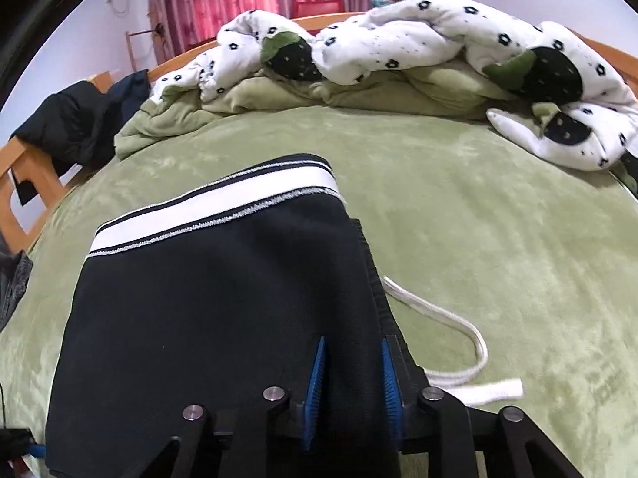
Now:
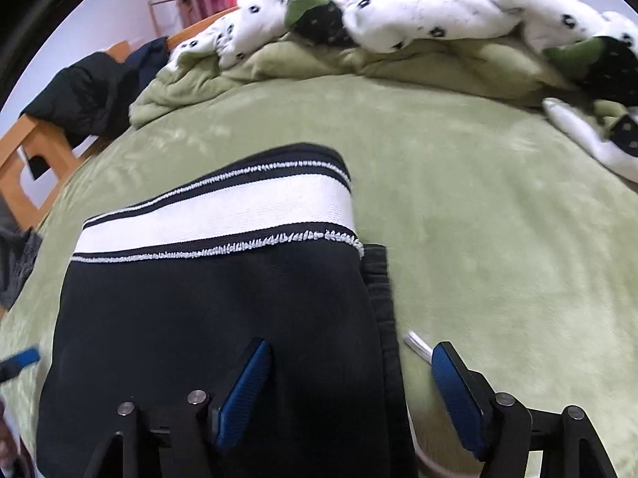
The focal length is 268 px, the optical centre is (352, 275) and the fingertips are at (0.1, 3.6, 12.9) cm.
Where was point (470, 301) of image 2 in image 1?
[427, 263]
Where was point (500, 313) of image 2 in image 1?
[452, 268]
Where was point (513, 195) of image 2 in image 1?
[459, 189]
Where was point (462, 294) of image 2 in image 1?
[420, 259]
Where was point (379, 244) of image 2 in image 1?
[357, 219]
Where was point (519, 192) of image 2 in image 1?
[463, 187]
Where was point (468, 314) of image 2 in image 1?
[426, 271]
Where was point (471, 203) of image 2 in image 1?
[424, 198]
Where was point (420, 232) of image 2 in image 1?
[384, 221]
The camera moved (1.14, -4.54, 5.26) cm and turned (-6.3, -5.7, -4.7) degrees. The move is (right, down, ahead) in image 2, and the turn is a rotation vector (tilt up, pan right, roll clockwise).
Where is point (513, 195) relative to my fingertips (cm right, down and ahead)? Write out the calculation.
Same point in image 1: (459, 189)
Lens distortion: too large to triangulate
Estimated depth ≈ 21.0 cm
Right of the camera ≈ 15.1 cm
Down from the camera ≈ -7.4 cm
From the fingertips = (right, down, depth) - fingertips = (15.1, -7.4, 21.0) - (0.1, 3.6, 12.9) = (15.0, -11.0, 8.1) cm
Would the fingertips close on that exact spot? no
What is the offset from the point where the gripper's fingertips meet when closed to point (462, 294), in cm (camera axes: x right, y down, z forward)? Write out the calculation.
Same point in image 1: (420, 259)
Lens distortion: small
Without the rotation = (420, 259) rotated by (6.3, 5.7, 4.7) degrees = (453, 235)
Disparity in y = 235 - 294 = -59 px
Pixels from centre = 235 - 275 = -40 px
Depth = (focal length · move down - pixels from centre · move ahead) / disparity = (268 · (-4.54) - (-40) · 5.26) / (-59) = (-1216.72 - (-210.4)) / (-59) = -1006.32 / (-59) = 17.1 cm
Right of the camera ≈ 7.5 cm
Down from the camera ≈ 1.3 cm
From the fingertips = (right, down, depth) - fingertips = (7.5, 1.3, 17.1) - (0.1, 3.6, 12.9) = (7.4, -2.3, 4.2) cm
Would the fingertips close on that exact spot? no
